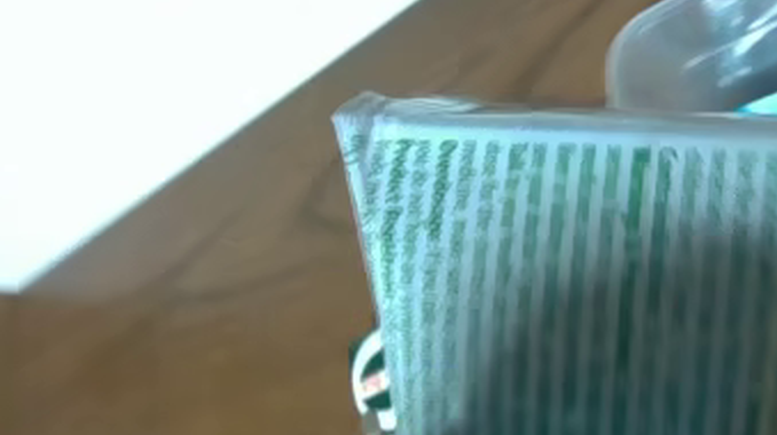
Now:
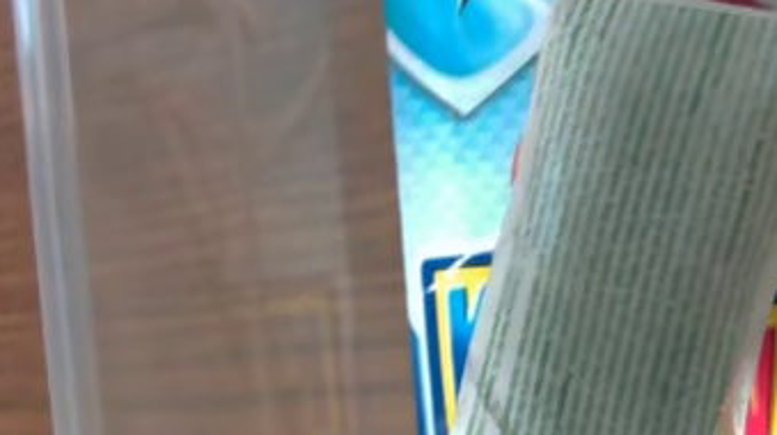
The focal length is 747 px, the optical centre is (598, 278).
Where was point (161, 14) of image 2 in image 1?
hidden
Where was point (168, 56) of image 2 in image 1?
hidden
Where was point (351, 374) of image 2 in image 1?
hidden
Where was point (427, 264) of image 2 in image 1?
hidden
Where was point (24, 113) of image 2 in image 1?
hidden
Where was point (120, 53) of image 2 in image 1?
hidden
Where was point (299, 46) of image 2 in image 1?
hidden
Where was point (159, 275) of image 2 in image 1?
hidden
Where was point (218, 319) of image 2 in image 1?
hidden
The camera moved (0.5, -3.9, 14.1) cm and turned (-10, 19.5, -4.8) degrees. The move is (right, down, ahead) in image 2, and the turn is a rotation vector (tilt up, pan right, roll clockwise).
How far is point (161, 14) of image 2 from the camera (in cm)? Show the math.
Same point in image 1: hidden, so can't triangulate
Estimated depth ≈ 20.8 cm
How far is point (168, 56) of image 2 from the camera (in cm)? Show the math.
Same point in image 1: hidden, so can't triangulate
Estimated depth ≈ 20.7 cm
